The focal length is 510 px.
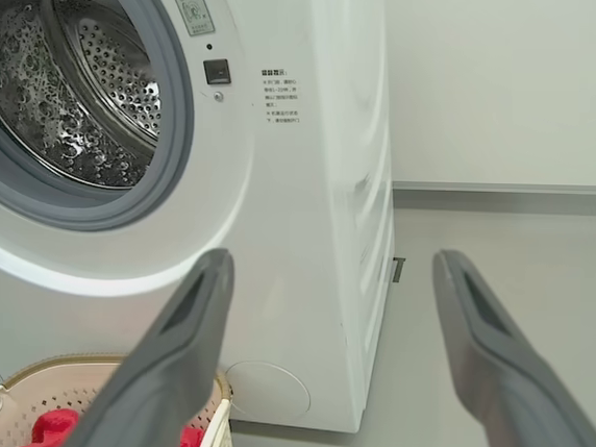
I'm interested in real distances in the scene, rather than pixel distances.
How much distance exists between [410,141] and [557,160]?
11.53 inches

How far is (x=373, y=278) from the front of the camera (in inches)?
27.19

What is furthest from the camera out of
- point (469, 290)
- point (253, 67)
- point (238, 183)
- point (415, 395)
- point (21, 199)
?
point (415, 395)

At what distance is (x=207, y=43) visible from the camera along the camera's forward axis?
1.391ft

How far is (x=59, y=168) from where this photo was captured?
0.627 m

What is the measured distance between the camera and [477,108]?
3.256 ft

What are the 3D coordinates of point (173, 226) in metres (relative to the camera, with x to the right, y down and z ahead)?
(-0.130, 0.003, 0.538)

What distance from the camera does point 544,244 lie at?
965 millimetres

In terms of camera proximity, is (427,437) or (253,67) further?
(427,437)

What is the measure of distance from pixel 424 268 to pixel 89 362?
577 millimetres

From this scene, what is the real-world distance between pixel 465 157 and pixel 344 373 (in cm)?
64.0

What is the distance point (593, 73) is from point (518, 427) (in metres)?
1.020

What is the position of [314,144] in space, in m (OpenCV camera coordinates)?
(0.012, -0.066, 0.429)

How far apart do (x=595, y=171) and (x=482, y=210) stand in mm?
229

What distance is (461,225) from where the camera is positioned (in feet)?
3.490

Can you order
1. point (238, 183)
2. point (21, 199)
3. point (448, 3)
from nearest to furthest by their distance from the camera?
point (238, 183) → point (21, 199) → point (448, 3)

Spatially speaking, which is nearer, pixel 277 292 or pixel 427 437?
pixel 277 292

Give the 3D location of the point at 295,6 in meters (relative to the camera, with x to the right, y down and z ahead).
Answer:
(-0.003, -0.160, 0.378)

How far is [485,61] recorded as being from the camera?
37.07 inches

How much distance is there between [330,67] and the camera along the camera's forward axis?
1.384 ft

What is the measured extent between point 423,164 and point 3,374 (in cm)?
83.6

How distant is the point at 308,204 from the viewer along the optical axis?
46.1 cm

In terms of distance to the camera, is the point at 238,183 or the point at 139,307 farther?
the point at 139,307
